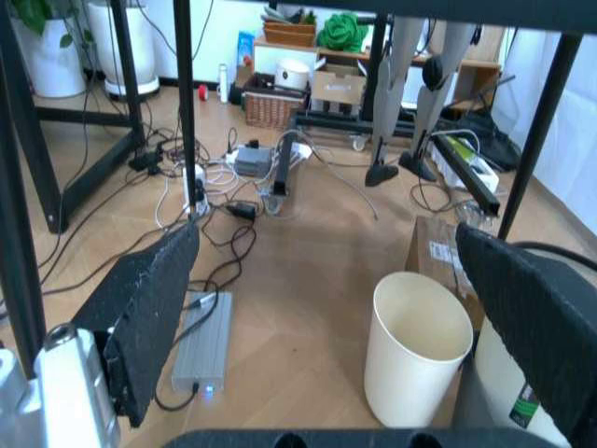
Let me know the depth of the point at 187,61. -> I'd estimate 0.98 metres.
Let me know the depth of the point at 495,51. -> I'd estimate 2.21 metres.
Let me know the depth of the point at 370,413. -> I'd estimate 0.81 metres.
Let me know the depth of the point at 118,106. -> I'd estimate 2.29 metres.
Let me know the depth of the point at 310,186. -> I'd estimate 1.67 metres.
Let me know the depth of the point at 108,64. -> I'd estimate 2.27 metres.
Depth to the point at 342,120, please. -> About 2.02 metres from the camera.
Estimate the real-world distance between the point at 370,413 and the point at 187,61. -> ~0.98 metres
